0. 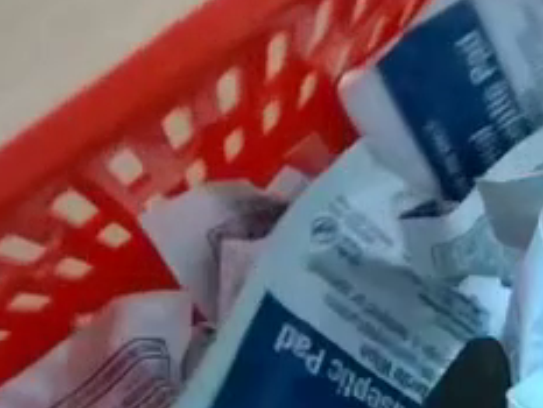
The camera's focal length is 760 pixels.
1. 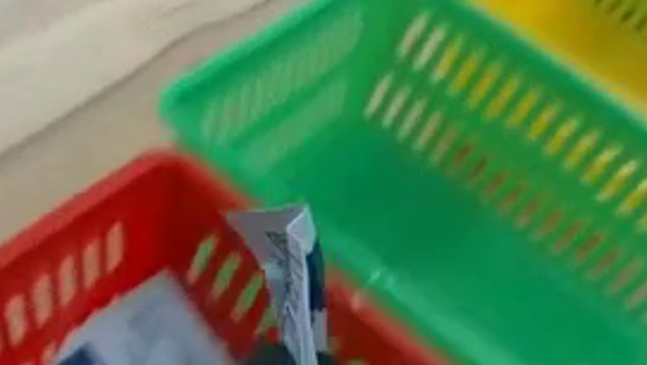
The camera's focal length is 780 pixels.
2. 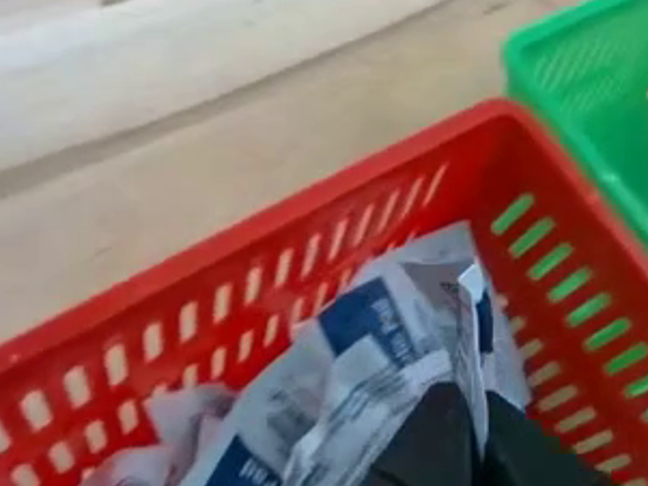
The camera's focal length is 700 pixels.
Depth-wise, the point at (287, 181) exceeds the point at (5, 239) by 2.6cm.
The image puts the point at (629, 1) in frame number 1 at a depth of 36.8cm.
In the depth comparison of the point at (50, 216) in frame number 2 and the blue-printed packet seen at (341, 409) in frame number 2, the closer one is the blue-printed packet seen at (341, 409) in frame number 2.
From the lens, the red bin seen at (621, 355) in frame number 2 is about 15.1cm away.
